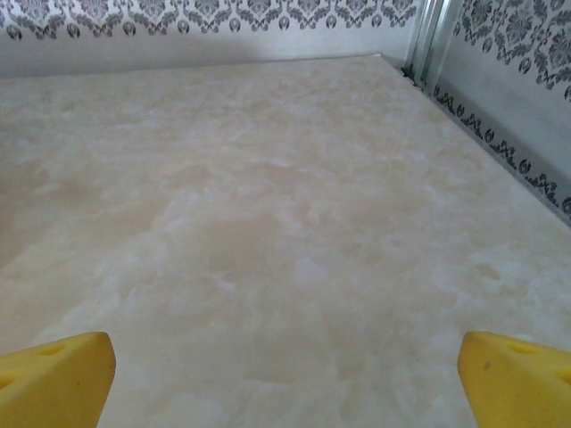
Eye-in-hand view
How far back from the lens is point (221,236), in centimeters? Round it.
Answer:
Roughly 23 cm from the viewpoint.
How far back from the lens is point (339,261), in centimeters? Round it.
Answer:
Roughly 21 cm from the viewpoint.
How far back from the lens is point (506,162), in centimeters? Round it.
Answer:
Roughly 37 cm from the viewpoint.
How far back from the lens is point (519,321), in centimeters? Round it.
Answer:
Roughly 19 cm from the viewpoint.
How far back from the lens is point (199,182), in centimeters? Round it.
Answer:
Roughly 27 cm from the viewpoint.
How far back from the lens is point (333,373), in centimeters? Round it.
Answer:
Roughly 17 cm from the viewpoint.
